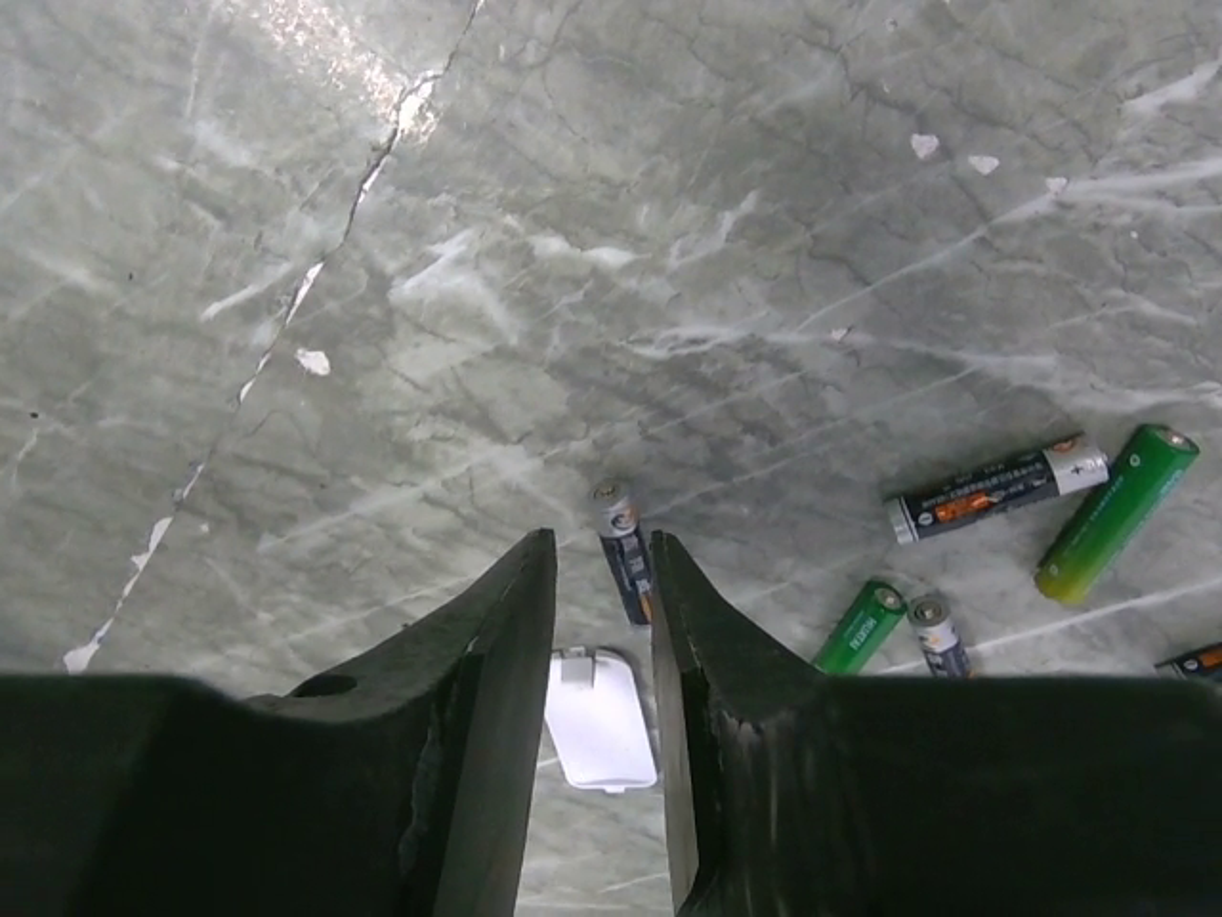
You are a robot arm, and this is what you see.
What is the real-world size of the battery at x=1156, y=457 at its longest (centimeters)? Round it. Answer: 4 cm
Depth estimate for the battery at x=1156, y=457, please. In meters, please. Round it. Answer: 0.15 m
